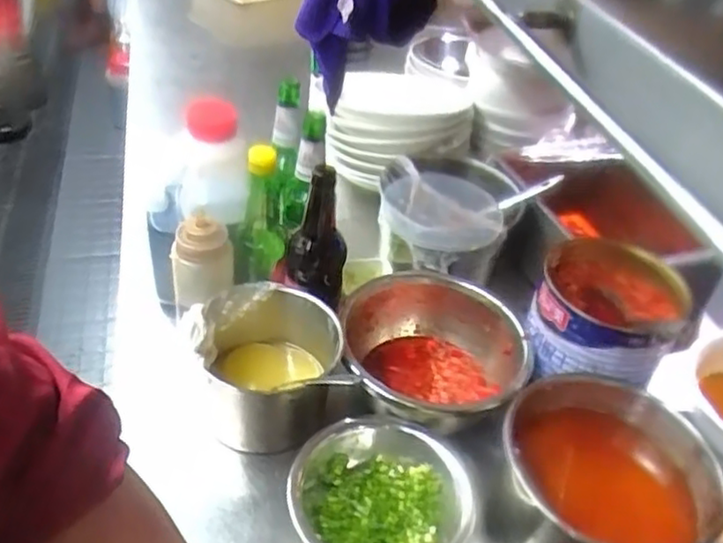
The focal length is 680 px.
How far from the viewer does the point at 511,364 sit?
30.84 inches

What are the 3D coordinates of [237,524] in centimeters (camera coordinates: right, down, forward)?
(-12.0, 24.4, 66.0)

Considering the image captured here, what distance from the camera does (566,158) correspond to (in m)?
1.00

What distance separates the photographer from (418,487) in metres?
0.68

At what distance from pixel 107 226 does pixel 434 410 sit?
2.02m

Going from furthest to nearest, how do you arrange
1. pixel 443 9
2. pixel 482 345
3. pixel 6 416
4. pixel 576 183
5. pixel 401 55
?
1. pixel 443 9
2. pixel 401 55
3. pixel 576 183
4. pixel 482 345
5. pixel 6 416

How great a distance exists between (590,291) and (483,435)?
0.648ft

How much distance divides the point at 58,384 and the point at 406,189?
61.9 cm

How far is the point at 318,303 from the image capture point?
2.501 feet

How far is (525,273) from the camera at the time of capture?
3.255ft

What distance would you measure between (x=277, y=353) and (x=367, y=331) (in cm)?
11.0

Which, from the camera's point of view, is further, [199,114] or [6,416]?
[199,114]

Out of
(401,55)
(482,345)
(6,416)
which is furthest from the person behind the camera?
(401,55)

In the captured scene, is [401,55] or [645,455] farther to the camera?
[401,55]

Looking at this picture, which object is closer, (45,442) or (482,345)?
(45,442)

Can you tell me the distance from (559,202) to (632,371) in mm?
410

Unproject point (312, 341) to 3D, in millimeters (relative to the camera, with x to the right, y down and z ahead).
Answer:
(-57, 81, 790)

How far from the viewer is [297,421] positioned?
2.474 feet

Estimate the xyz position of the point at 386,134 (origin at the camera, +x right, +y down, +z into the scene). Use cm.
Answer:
(3.5, -18.9, 94.5)

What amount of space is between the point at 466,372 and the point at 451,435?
0.349 ft

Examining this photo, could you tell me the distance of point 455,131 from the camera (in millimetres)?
1015

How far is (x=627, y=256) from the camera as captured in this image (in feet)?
2.44

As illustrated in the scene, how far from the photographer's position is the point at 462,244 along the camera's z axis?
0.82 meters
